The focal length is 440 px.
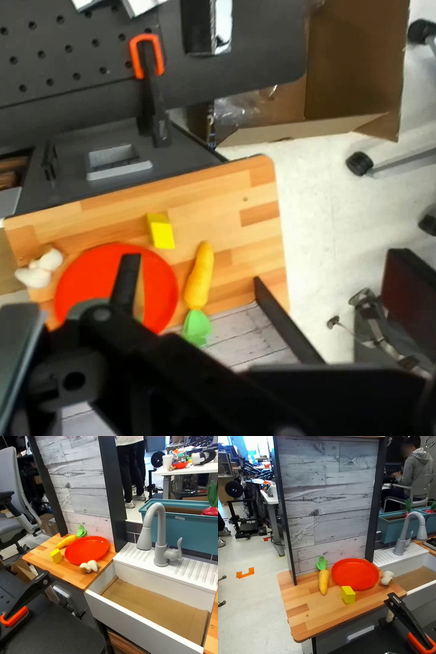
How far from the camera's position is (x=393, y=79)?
1016mm

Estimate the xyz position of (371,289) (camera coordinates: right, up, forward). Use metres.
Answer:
(0.576, -0.269, 1.714)

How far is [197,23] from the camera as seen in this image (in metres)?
0.44

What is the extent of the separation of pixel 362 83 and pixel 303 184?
17.04 inches

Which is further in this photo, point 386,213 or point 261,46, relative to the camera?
point 386,213

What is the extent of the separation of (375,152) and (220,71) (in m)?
1.16

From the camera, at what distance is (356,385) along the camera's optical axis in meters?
0.09

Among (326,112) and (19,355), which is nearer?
(19,355)

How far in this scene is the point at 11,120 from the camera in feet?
1.37

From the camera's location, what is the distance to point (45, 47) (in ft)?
1.32

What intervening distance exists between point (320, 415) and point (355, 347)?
5.966ft

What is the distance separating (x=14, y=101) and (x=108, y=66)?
0.10 meters

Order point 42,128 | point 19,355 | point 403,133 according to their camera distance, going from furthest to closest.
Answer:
1. point 403,133
2. point 42,128
3. point 19,355

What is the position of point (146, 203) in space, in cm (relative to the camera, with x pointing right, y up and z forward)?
(-10.1, 2.1, 62.4)

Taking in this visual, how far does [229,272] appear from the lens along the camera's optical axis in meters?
0.70

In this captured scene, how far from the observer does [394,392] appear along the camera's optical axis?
0.09 meters

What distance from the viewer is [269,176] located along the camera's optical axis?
66.5 centimetres

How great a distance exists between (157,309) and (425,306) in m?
0.58

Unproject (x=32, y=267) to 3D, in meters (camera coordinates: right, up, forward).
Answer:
(-0.245, -0.066, 0.575)

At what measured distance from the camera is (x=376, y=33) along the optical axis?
1.05 metres

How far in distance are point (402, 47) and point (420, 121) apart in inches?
23.66

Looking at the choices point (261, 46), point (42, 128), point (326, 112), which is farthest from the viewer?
point (326, 112)

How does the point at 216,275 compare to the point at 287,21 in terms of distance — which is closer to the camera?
the point at 287,21
